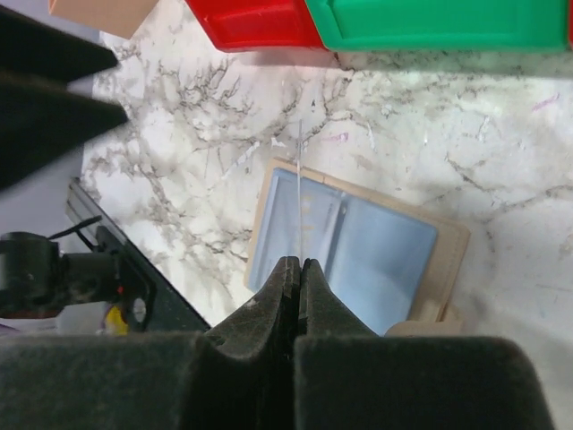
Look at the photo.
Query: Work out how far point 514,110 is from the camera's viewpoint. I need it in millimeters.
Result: Close to 167 mm.
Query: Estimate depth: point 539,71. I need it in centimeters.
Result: That's 16.0 cm.
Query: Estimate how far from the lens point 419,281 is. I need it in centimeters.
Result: I'd estimate 19.9 cm.
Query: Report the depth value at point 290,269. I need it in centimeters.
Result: 12.8 cm.
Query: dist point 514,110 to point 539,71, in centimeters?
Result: Approximately 1.9 cm.
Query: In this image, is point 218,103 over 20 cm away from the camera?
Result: Yes
